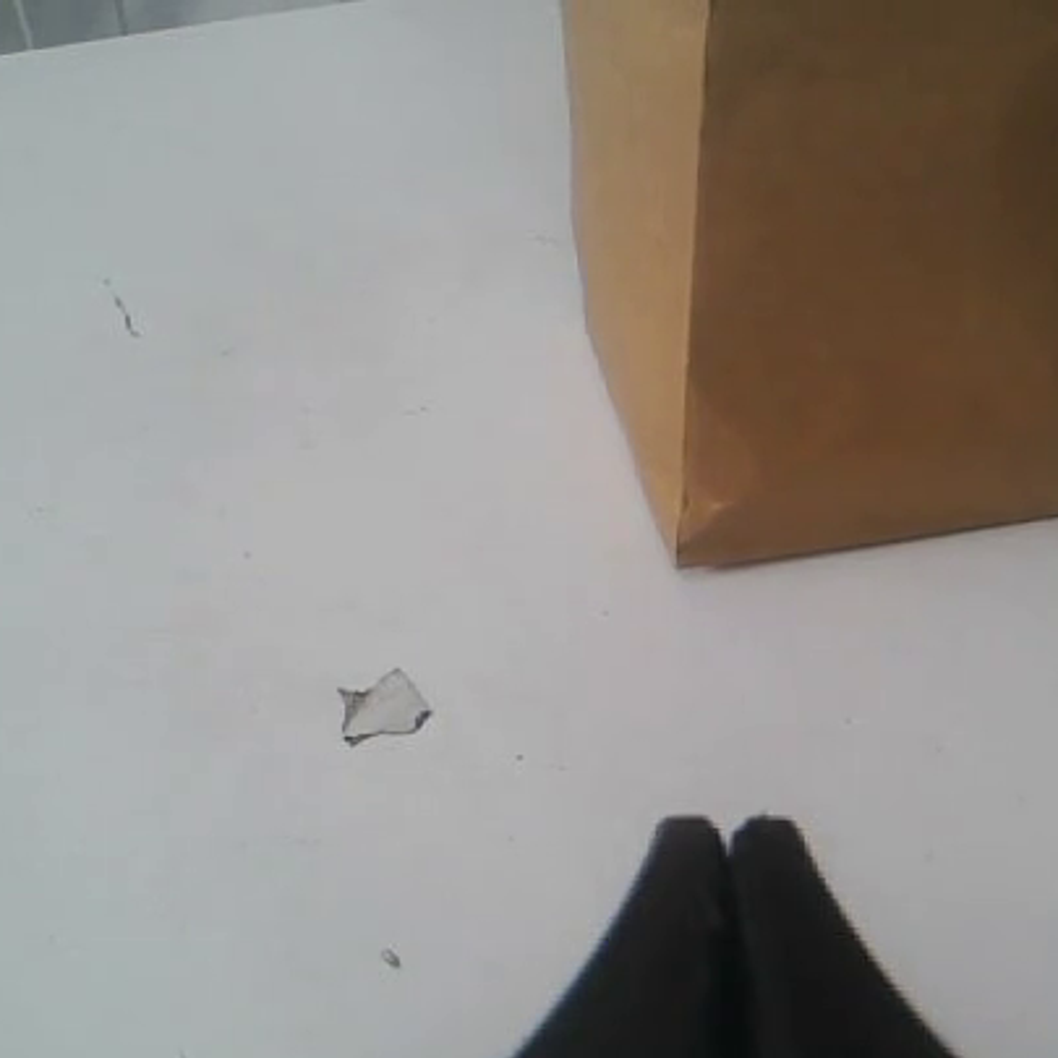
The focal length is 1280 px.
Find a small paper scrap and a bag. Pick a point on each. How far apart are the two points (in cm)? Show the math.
Small paper scrap: pixel (382, 706), depth ≈ 30.6 cm
Bag: pixel (1001, 265), depth ≈ 30.1 cm
Offset across the image ≈ 17.9 cm
Depth offset = 30.6 - 30.1 = 0.5 cm
Straight-line distance = √(offset across the image² + depth offset²) = √(17.9² + 0.5²) = 17.9 cm
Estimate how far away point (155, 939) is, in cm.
25.8
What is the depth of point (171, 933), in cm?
25.9
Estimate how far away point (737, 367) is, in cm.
30.2
